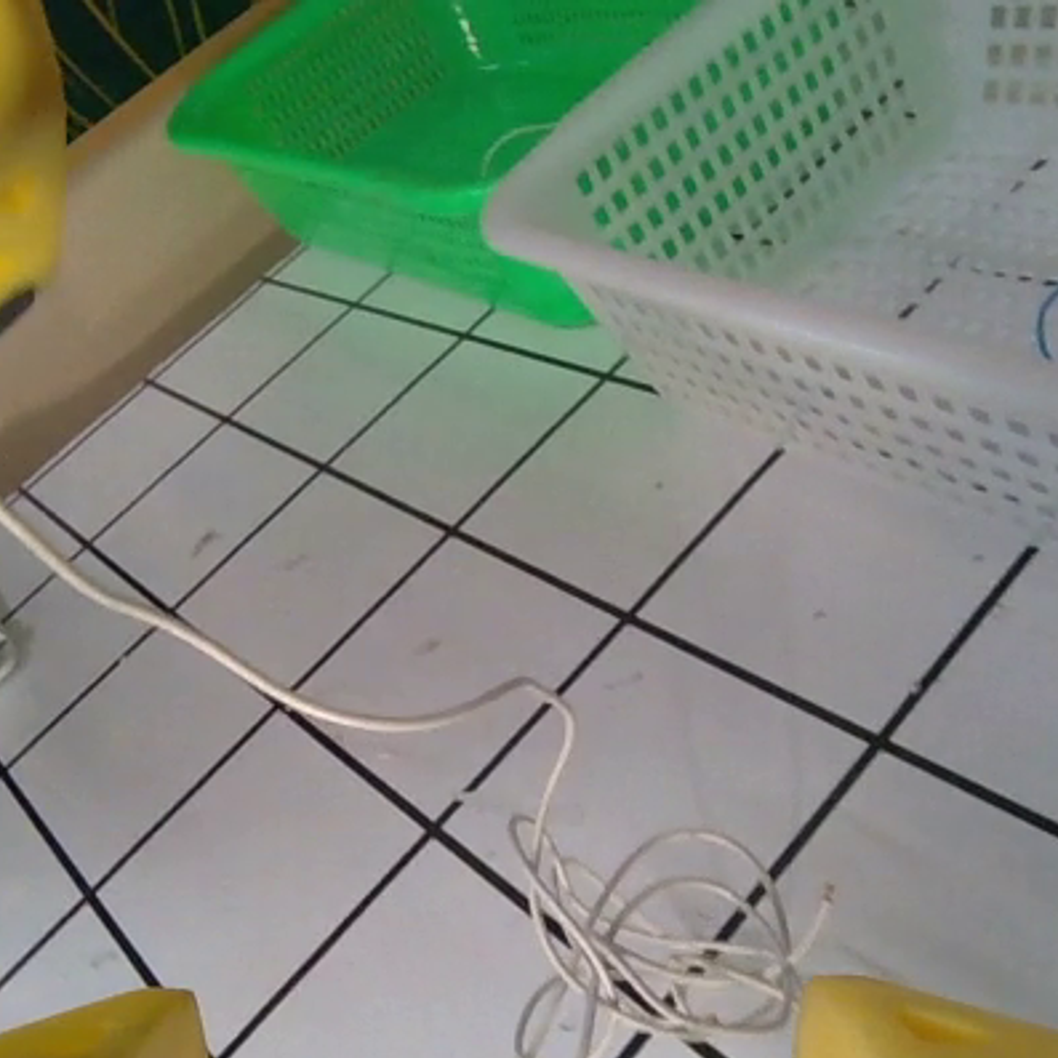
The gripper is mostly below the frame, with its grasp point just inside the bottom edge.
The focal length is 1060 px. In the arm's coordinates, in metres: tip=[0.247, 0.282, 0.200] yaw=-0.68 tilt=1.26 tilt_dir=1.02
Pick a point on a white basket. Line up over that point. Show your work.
White basket: pixel (952, 297)
Spot straight below the gripper: below the picture
Error right in the picture ≈ 0.130 m
Error up in the picture ≈ 0.332 m
Picture right, in the arm's axes = (cos(yaw), sin(yaw)) = (cos(-0.68), sin(-0.68)) = (0.778, -0.629)
Picture up, in the arm's axes = (-sin(yaw), cos(yaw)) = (0.629, 0.778)
Move = error right · picture right + error up · picture up = 0.130 · (0.778, -0.629) + 0.332 · (0.629, 0.778) = (0.310, 0.177) m
Goal = tip + move = (0.247, 0.282) + (0.310, 0.177) = (0.557, 0.459) m
Distance to move = √(0.310² + 0.177²) = 0.357 m
Lined up before moving (within 0.02 m)? 0.357 ≥ 0.02, so no
